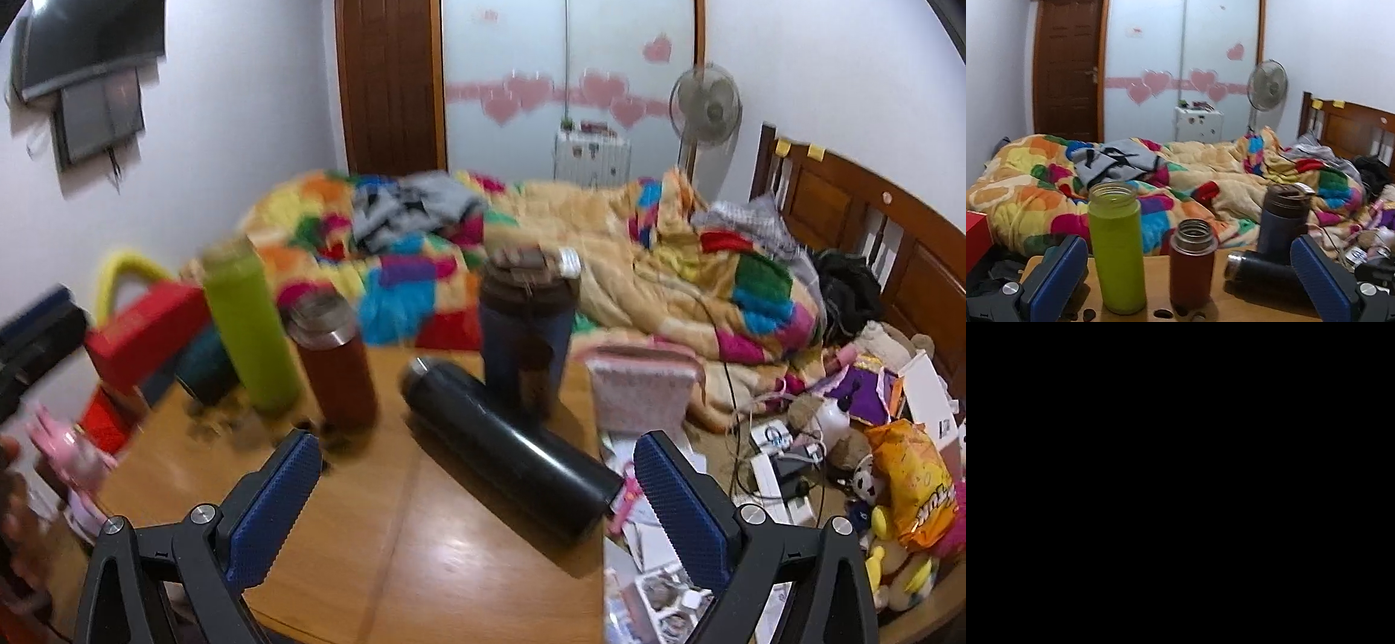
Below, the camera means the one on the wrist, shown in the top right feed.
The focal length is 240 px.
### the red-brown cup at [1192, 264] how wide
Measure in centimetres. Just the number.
5.5

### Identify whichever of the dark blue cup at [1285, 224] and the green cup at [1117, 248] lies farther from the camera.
dark blue cup

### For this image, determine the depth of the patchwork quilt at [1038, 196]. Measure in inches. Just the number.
22.2

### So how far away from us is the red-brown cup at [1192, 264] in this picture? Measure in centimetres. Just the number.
28.1

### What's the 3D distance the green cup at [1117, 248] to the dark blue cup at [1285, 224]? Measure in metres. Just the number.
0.242

